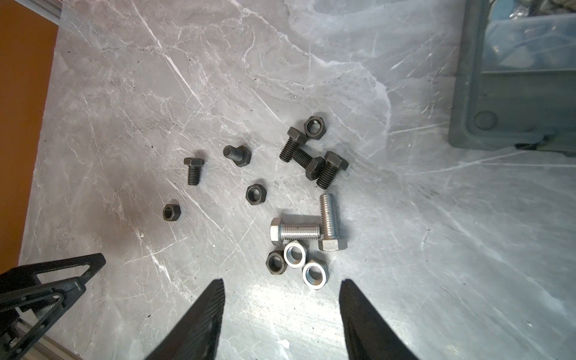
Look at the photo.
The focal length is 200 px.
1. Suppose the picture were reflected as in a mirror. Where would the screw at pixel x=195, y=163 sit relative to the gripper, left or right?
Right
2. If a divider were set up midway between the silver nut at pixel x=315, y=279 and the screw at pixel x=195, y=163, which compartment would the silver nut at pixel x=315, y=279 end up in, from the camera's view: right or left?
Right
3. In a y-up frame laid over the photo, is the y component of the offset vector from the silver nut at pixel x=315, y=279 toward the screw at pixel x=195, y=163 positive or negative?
Positive
